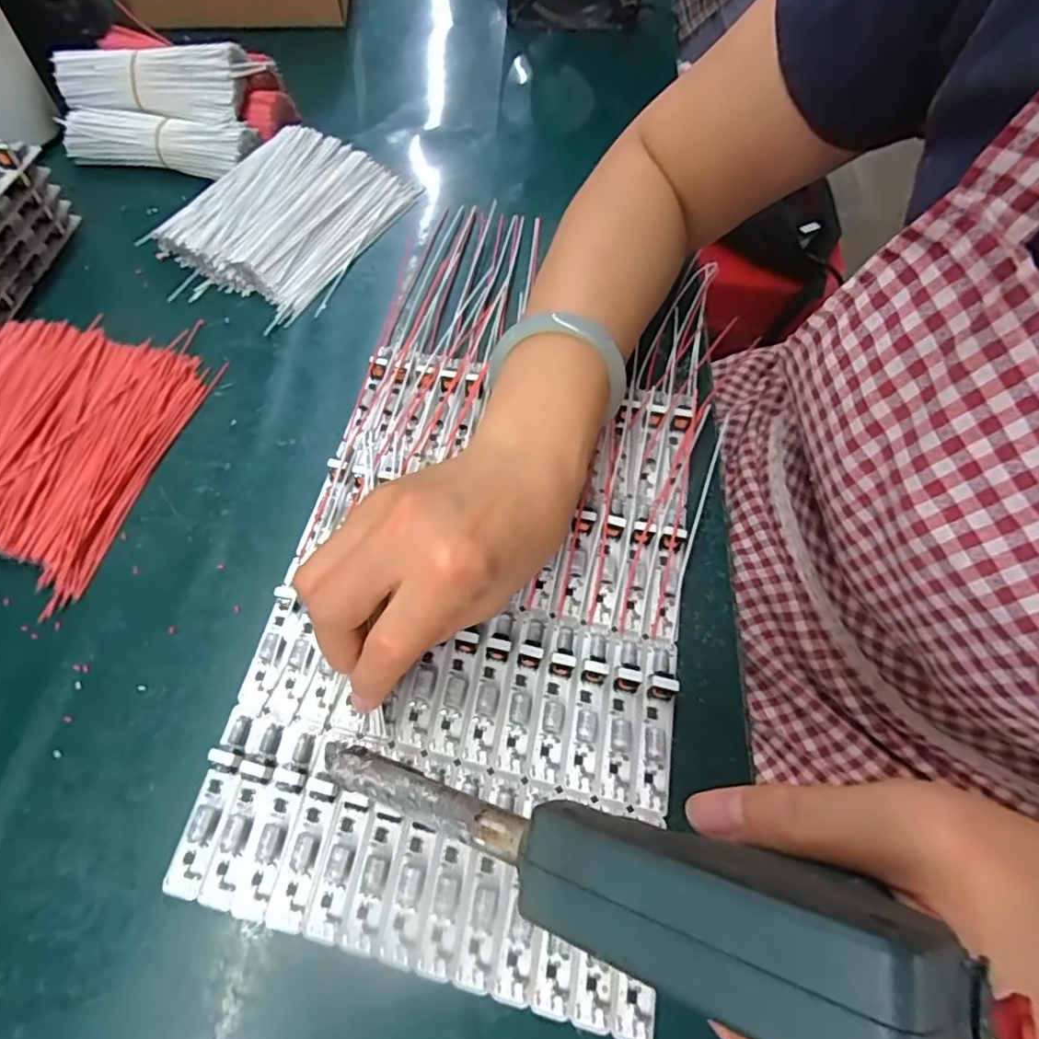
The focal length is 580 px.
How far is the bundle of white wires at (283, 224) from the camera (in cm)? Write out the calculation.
Edge pixels: (352, 146), (212, 285)
Actual span ≈ 14.2 cm
Apparent span = √((352 - 212)² + (285 - 146)²) = 197 px
Depth = focal length · actual span / apparent span = 580 · 14.2 / 197 = 41.8 cm
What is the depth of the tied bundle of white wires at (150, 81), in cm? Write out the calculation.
Edge pixels: (53, 67), (271, 67)
Actual span ≈ 16.5 cm
Apparent span = 271 - 53 = 218 px
Depth = focal length · actual span / apparent span = 580 · 16.5 / 218 = 43.9 cm
